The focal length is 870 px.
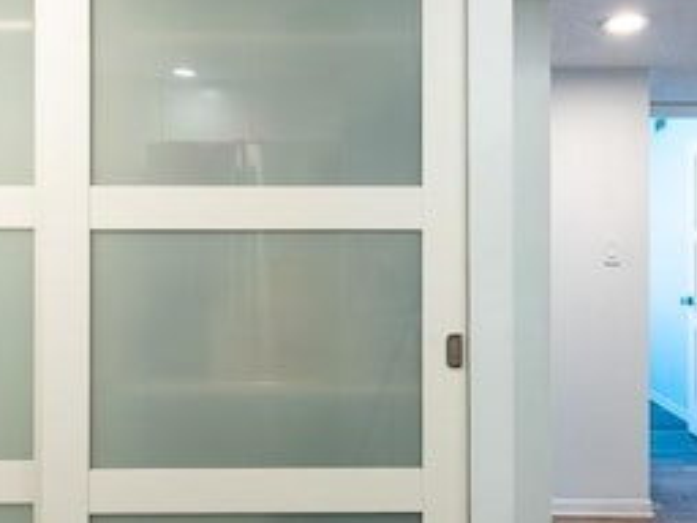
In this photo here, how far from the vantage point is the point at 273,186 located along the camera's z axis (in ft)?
6.93

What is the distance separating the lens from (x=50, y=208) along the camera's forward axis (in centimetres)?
213

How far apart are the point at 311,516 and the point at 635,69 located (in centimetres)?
322

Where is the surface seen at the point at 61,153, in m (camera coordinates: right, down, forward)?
(-0.68, -0.26, 2.12)

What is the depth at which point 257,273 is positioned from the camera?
6.97 feet

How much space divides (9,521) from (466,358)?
119 centimetres

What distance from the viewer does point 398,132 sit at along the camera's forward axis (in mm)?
2095

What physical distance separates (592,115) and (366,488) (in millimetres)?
3005

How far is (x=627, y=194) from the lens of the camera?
4472 mm

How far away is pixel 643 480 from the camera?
14.4ft

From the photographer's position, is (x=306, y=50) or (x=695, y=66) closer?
(x=306, y=50)

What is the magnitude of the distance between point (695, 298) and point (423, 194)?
465 centimetres

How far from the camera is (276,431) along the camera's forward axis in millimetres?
2114

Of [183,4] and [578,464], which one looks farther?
[578,464]

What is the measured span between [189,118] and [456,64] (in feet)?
2.15

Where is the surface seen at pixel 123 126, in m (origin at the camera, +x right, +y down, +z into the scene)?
(-0.53, -0.32, 2.14)

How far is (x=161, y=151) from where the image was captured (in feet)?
7.01

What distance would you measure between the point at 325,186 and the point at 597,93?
9.26 feet

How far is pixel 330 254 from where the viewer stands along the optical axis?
211cm

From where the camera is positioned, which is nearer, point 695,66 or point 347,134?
point 347,134

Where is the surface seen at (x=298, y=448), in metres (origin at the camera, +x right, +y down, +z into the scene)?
(-0.12, 0.45, 2.11)
